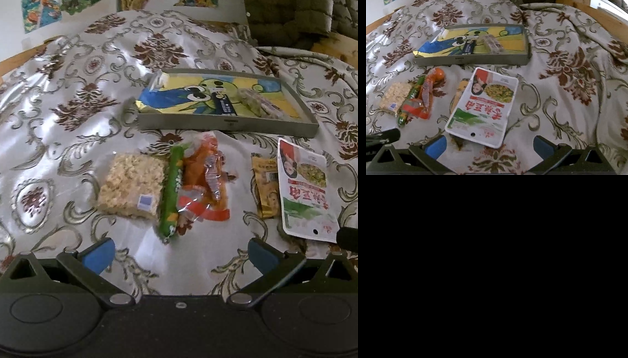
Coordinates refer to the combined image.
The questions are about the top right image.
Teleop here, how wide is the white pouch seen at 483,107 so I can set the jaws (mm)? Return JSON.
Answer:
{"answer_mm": 99}
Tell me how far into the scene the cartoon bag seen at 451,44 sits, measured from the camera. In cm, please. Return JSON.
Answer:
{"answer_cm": 46.2}
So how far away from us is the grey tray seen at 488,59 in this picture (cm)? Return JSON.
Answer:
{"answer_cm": 34.6}
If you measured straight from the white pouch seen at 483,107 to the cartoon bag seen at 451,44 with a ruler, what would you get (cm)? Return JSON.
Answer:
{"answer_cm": 33.6}
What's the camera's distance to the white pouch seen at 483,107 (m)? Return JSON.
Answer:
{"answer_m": 0.249}
